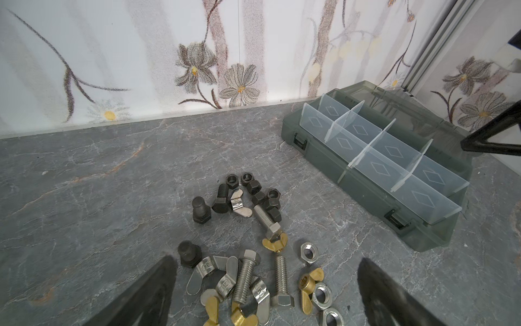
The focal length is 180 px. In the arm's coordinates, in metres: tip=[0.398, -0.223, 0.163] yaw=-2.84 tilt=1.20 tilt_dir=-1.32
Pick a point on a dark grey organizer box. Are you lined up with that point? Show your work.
Dark grey organizer box: at (424, 235)
Where the gripper would land, going straight down: (250, 303)
Offset right in the picture ≈ 0.226 m
Offset up in the picture ≈ 0.064 m
Picture right, in the arm's axes = (cos(yaw), sin(yaw)) = (cos(-2.84), sin(-2.84)) = (-0.955, -0.297)
Picture up, in the arm's axes = (-sin(yaw), cos(yaw)) = (0.297, -0.955)
Move = offset right × picture right + offset up × picture up = 0.226 × (-0.955, -0.297) + 0.064 × (0.297, -0.955) = (-0.197, -0.128) m
Target = tip + move = (0.398, -0.223) + (-0.197, -0.128) = (0.201, -0.351) m
Length of the move = √((-0.197)² + (-0.128)²) = 0.235 m
Lined up (within 0.02 m)? 0.235 ≥ 0.02, so no
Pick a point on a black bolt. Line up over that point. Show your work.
Black bolt: at (221, 205)
Where the gripper would land, going straight down: (250, 303)
Offset right in the picture ≈ -0.047 m
Offset up in the picture ≈ 0.106 m
Picture right, in the arm's axes = (cos(yaw), sin(yaw)) = (cos(-2.84), sin(-2.84)) = (-0.955, -0.297)
Picture up, in the arm's axes = (-sin(yaw), cos(yaw)) = (0.297, -0.955)
Move = offset right × picture right + offset up × picture up = -0.047 × (-0.955, -0.297) + 0.106 × (0.297, -0.955) = (0.076, -0.087) m
Target = tip + move = (0.398, -0.223) + (0.076, -0.087) = (0.474, -0.310) m
Length of the move = √(0.076² + (-0.087)²) = 0.116 m
Lined up before the move (within 0.02 m)? 0.116 ≥ 0.02, so no
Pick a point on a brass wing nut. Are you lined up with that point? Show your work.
Brass wing nut: at (310, 279)
Where the gripper would land, going straight down: (250, 303)
Offset right in the picture ≈ 0.070 m
Offset up in the picture ≈ 0.021 m
Picture right, in the arm's axes = (cos(yaw), sin(yaw)) = (cos(-2.84), sin(-2.84)) = (-0.955, -0.297)
Picture up, in the arm's axes = (-sin(yaw), cos(yaw)) = (0.297, -0.955)
Move = offset right × picture right + offset up × picture up = 0.070 × (-0.955, -0.297) + 0.021 × (0.297, -0.955) = (-0.061, -0.041) m
Target = tip + move = (0.398, -0.223) + (-0.061, -0.041) = (0.337, -0.264) m
Length of the move = √((-0.061)² + (-0.041)²) = 0.073 m
Lined up (within 0.02 m)? 0.073 ≥ 0.02, so no
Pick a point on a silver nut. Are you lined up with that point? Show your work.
Silver nut: at (308, 248)
Where the gripper would land, going straight down: (250, 303)
Offset right in the picture ≈ 0.078 m
Offset up in the picture ≈ 0.058 m
Picture right, in the arm's axes = (cos(yaw), sin(yaw)) = (cos(-2.84), sin(-2.84)) = (-0.955, -0.297)
Picture up, in the arm's axes = (-sin(yaw), cos(yaw)) = (0.297, -0.955)
Move = offset right × picture right + offset up × picture up = 0.078 × (-0.955, -0.297) + 0.058 × (0.297, -0.955) = (-0.057, -0.079) m
Target = tip + move = (0.398, -0.223) + (-0.057, -0.079) = (0.341, -0.302) m
Length of the move = √((-0.057)² + (-0.079)²) = 0.097 m
Lined up (within 0.02 m)? 0.097 ≥ 0.02, so no
